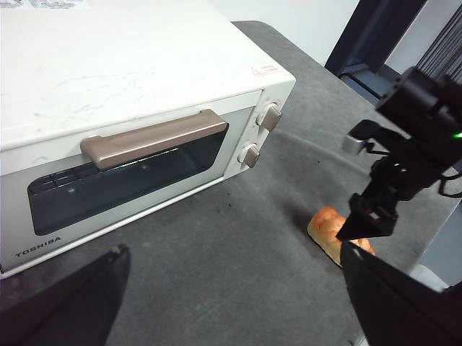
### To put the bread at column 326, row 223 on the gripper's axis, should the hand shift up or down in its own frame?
down

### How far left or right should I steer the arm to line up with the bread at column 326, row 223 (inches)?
right 5.4

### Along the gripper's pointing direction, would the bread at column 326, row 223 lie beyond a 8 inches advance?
yes

